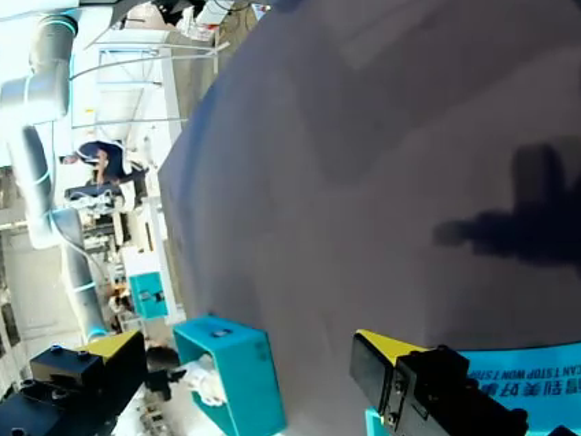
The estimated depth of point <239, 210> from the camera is 66.8 cm.
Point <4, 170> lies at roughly 391.1 cm from the camera.
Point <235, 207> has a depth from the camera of 68.6 cm.
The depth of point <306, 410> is 55.0 cm.
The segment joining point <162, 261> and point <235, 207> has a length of 111.7 cm.
